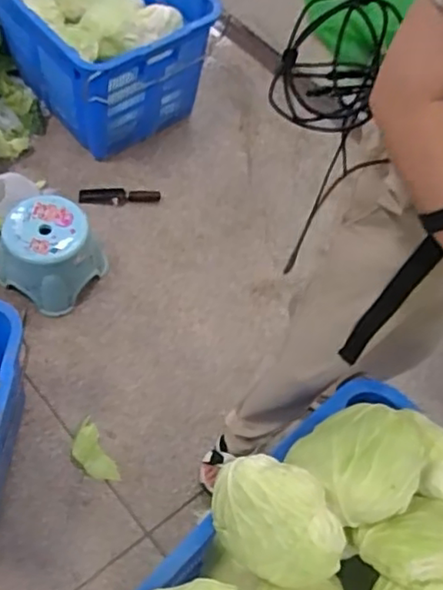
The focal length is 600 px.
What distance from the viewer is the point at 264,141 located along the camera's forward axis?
6.673 feet

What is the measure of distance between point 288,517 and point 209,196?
1303 millimetres

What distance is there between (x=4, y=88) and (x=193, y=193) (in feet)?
2.288

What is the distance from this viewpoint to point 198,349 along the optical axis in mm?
1609

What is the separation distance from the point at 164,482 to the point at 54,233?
69.4 centimetres

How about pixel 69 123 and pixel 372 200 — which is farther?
pixel 69 123

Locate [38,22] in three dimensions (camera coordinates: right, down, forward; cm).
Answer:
(-51.6, -73.4, 172.5)

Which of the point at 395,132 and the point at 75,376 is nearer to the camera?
the point at 395,132

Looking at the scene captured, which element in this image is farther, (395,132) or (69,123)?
(69,123)

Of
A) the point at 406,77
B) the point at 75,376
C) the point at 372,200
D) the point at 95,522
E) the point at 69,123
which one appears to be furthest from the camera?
the point at 69,123

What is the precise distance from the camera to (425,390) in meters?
1.715

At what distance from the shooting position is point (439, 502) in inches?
35.59

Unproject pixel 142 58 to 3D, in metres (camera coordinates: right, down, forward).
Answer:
(-0.222, -0.607, 1.682)

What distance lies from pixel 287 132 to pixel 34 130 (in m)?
0.785

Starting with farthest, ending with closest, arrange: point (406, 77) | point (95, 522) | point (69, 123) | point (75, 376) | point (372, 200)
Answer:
point (69, 123), point (75, 376), point (95, 522), point (372, 200), point (406, 77)

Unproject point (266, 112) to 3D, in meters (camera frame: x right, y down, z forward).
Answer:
(0.119, -0.543, 2.016)

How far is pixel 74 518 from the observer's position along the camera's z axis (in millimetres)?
1276

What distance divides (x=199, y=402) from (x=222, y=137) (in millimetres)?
879

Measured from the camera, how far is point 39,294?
1.525 meters

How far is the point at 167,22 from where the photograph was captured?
1851mm

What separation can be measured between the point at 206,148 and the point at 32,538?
1277 millimetres

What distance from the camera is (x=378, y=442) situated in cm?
84.3

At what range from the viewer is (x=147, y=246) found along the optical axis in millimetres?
1784
